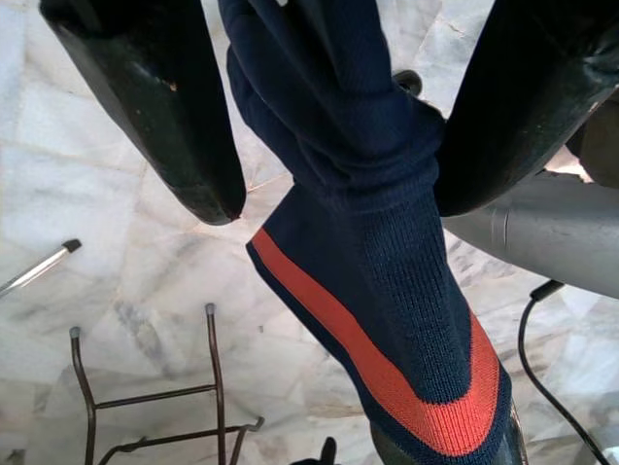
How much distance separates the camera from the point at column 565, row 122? Around 0.07 m.
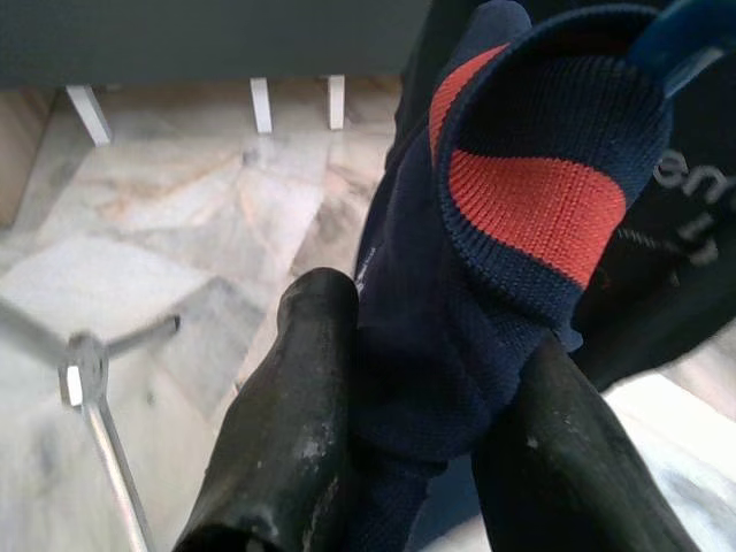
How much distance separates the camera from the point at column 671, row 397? Around 0.85 m.
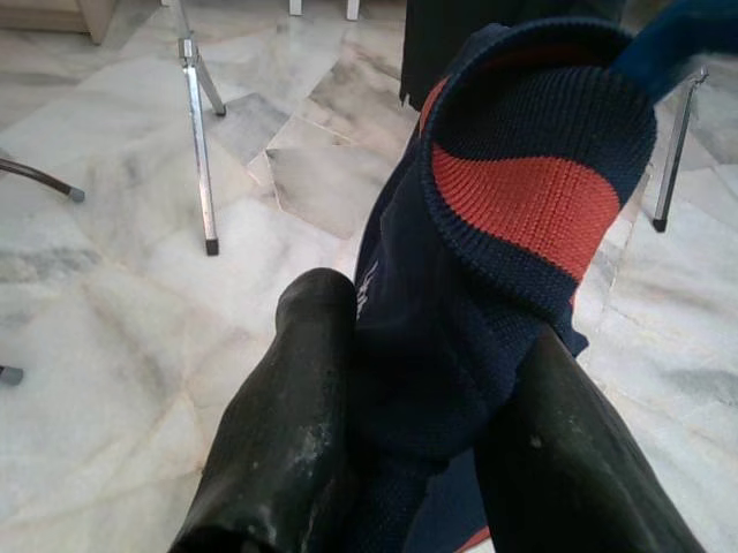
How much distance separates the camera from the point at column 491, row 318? Around 0.06 m.
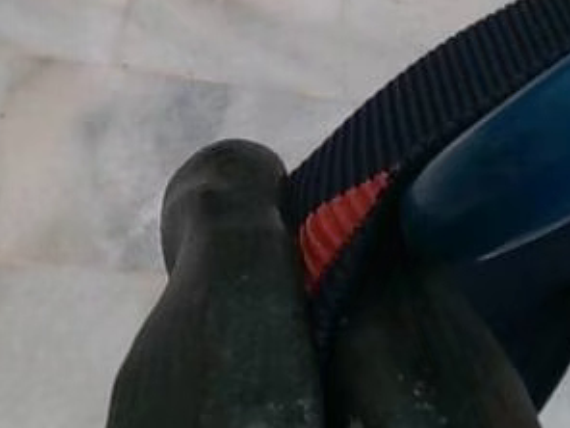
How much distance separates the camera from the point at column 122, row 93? Around 0.83 m.
